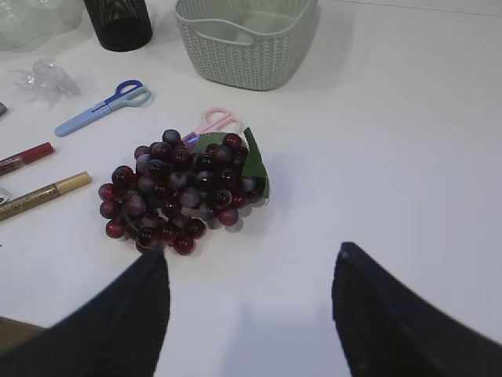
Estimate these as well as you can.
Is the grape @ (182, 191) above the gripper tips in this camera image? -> yes
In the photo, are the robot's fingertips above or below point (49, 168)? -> below
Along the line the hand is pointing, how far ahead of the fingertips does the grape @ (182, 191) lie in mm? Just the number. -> 207
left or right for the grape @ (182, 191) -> left
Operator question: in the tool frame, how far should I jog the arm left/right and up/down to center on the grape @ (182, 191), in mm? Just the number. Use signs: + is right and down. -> [-55, 83]
